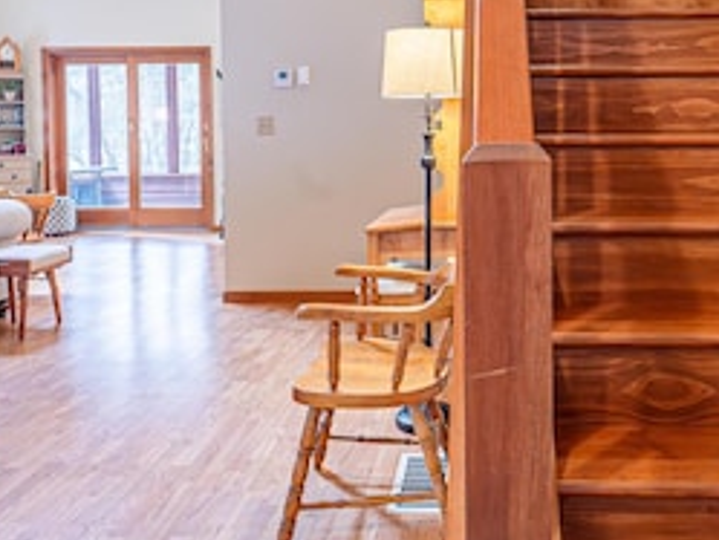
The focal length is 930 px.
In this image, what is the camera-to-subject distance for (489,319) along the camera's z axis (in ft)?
2.78

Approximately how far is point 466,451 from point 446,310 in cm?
161

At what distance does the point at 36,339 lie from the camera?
17.3ft

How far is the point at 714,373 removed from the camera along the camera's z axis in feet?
5.58

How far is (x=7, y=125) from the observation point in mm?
9919

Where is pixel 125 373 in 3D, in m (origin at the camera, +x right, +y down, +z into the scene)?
(-1.03, 0.44, 4.48)

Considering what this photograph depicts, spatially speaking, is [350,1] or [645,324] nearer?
[645,324]

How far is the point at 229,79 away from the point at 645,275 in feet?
12.8

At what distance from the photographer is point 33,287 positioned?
6.91m

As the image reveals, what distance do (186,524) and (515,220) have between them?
7.35 feet

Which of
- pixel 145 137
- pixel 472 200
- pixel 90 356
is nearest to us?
pixel 472 200

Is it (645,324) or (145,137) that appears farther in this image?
(145,137)

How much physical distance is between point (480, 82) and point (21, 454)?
2.92m

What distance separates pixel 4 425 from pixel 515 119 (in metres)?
3.34

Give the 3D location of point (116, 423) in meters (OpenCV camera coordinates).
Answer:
(-0.89, 0.55, 3.78)

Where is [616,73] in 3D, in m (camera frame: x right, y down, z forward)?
(0.67, -0.51, 2.33)

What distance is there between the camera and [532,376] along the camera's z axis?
0.85 metres

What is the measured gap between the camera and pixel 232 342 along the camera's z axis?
4.91m

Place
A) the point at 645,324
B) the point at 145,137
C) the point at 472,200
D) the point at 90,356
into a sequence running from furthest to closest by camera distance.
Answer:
the point at 145,137
the point at 90,356
the point at 645,324
the point at 472,200

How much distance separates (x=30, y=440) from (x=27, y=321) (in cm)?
220

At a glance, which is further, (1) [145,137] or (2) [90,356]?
(1) [145,137]

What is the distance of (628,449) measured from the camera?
1642mm

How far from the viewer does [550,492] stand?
0.85m
